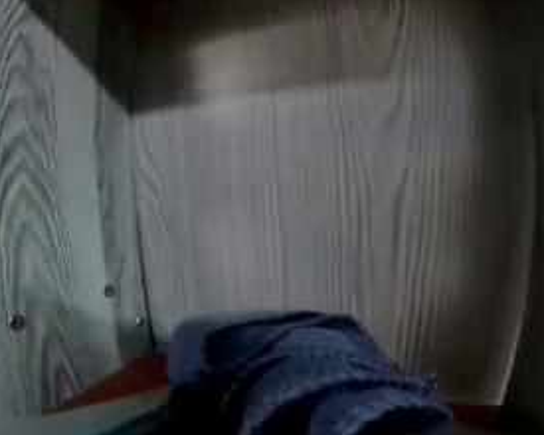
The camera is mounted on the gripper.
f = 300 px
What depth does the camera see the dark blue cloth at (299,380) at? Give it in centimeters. 7.4 centimeters
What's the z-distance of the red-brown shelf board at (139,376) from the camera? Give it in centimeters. 17.7 centimeters
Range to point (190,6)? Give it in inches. 7.2 inches
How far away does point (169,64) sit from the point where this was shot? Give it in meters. 0.193 meters
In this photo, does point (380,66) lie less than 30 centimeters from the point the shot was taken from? yes
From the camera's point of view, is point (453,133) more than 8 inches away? no
